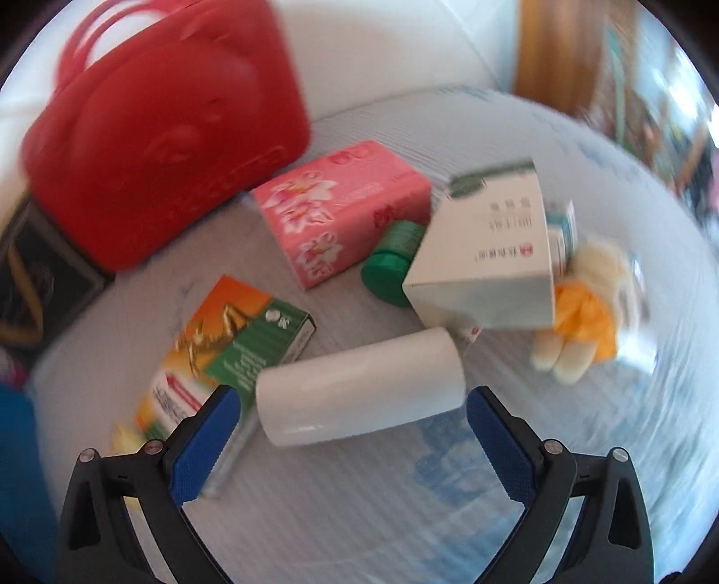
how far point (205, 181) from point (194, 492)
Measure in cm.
26.0 cm.

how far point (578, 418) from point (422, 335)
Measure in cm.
13.2 cm.

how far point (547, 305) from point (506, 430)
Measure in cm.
6.1 cm.

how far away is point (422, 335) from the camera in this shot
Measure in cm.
13.6 cm.

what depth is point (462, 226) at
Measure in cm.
14.8 cm.

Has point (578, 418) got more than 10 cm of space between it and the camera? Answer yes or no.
Yes.

